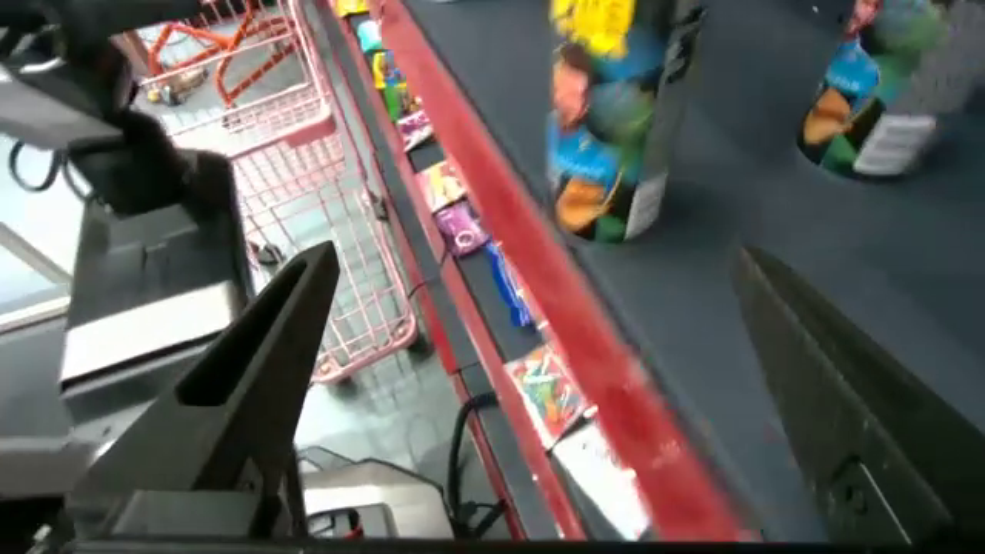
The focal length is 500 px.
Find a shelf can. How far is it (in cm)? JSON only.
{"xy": [627, 39], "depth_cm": 18.4}
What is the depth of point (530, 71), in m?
0.399
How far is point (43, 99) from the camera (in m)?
0.395
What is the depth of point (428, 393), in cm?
129.7
